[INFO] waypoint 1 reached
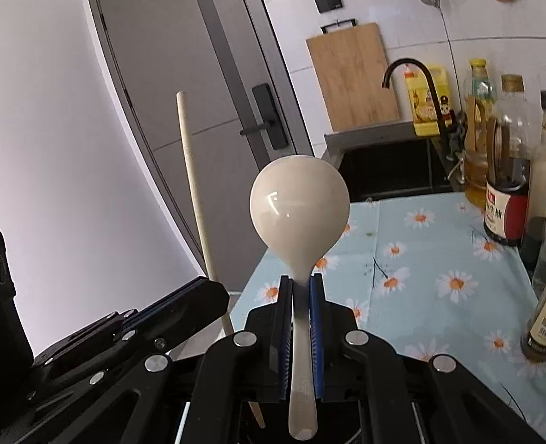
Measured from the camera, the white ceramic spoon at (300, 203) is 11.1cm away.
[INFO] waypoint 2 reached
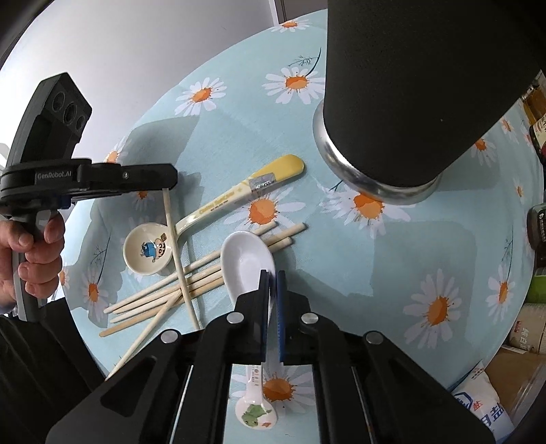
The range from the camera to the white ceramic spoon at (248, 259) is 13.4cm.
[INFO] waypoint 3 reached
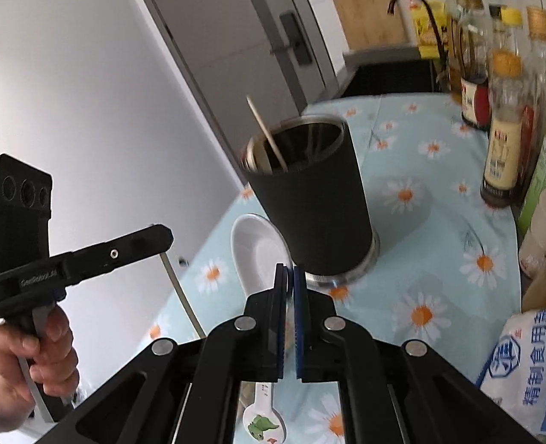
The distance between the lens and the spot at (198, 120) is 165.0cm.
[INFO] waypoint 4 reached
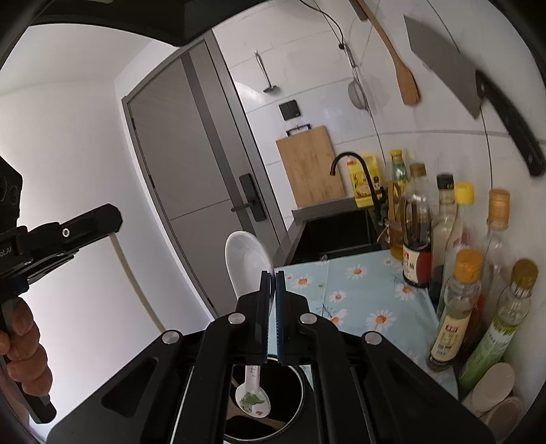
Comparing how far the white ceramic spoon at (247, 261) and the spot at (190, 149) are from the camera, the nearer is the white ceramic spoon at (247, 261).
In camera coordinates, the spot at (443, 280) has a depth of 25.3cm.
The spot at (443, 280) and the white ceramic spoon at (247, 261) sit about 33.4cm from each other.
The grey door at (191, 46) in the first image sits 102.6cm from the camera.
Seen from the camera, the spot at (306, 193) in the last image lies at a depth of 104.0cm.
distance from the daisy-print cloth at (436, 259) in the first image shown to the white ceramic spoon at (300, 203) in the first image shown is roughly 37.3cm
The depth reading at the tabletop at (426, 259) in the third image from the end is 12.1cm.
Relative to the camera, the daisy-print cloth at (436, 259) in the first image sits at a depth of 38.7cm.
